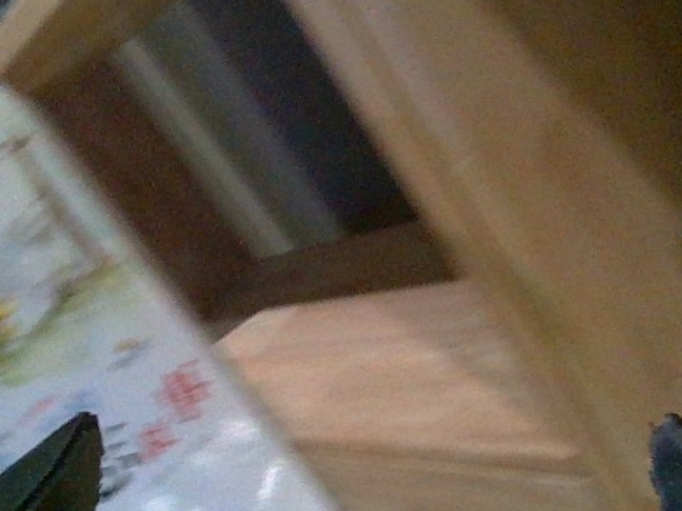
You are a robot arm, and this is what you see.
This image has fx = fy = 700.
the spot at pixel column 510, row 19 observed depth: 305 mm
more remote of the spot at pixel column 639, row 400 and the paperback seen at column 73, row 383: the spot at pixel column 639, row 400
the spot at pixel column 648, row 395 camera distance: 323 mm
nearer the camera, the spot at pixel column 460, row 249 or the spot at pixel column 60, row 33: the spot at pixel column 460, row 249
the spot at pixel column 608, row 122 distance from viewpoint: 353 mm
